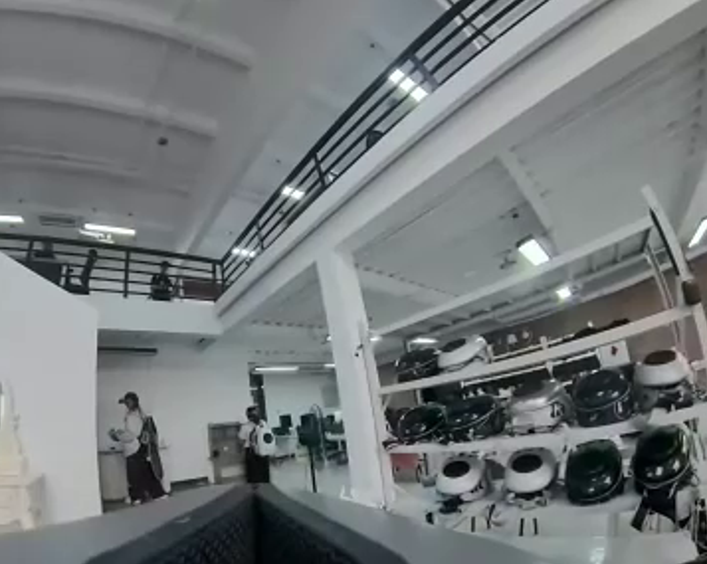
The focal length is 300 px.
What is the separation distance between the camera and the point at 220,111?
492.7cm

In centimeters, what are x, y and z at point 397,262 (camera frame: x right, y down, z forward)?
(50.9, -23.3, 363.0)

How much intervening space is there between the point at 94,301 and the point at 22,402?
2142mm

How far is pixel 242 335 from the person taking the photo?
183.63 inches

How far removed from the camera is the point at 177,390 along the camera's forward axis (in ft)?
13.567

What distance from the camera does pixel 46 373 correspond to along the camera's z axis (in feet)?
4.371

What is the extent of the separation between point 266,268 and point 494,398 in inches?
96.96

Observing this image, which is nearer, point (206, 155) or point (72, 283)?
point (72, 283)

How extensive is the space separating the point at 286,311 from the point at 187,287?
68.53 inches

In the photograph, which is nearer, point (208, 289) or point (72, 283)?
point (72, 283)

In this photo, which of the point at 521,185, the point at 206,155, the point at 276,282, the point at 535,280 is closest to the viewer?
the point at 535,280

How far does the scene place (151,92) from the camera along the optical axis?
408.7 centimetres

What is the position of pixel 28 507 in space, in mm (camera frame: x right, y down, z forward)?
(-1709, 1213, 686)

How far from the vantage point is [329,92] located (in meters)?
5.213

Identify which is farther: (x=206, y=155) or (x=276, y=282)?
(x=206, y=155)

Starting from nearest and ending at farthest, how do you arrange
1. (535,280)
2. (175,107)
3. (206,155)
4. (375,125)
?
1. (535,280)
2. (375,125)
3. (175,107)
4. (206,155)

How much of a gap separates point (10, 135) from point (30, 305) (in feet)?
16.708

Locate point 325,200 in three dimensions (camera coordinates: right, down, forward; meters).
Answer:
(-0.216, -0.693, 2.570)

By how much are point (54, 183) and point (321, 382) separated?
7.621 meters

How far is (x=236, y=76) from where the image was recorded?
176.43 inches

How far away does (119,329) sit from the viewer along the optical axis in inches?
117.53

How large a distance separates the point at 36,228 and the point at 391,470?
29.139 ft

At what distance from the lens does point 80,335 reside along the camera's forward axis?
5.392 feet
